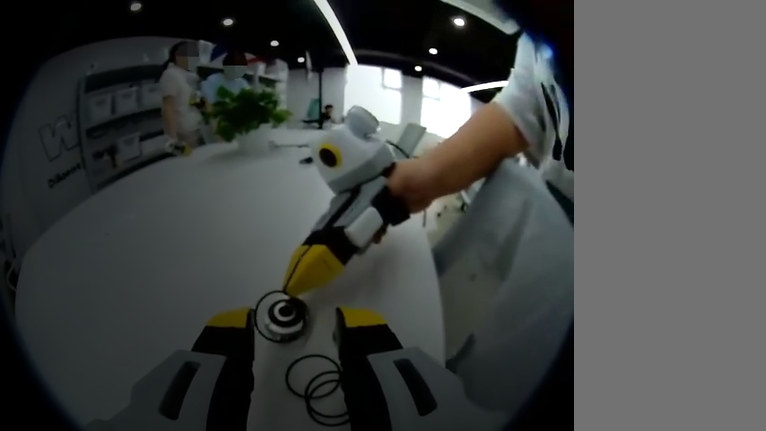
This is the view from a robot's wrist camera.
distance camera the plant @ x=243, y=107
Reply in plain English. It's roughly 61.8 centimeters from the lens.
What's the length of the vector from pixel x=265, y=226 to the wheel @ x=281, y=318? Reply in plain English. Close to 17.3 centimeters.
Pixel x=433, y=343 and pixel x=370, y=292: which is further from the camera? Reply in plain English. Pixel x=370, y=292 is more distant.
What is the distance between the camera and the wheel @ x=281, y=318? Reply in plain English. Estimated at 14.8 centimeters.
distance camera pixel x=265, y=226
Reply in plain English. Pixel x=265, y=226 sits about 30.2 centimeters away.
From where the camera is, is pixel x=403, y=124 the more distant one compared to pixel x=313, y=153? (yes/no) Yes
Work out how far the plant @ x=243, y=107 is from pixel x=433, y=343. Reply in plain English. That's roughly 81.4 centimeters.
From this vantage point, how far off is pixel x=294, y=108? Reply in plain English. About 414.1 centimeters.
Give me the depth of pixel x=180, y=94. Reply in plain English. I'd say 92.8 centimeters.
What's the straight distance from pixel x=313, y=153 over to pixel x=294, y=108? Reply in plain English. 477.1 centimeters
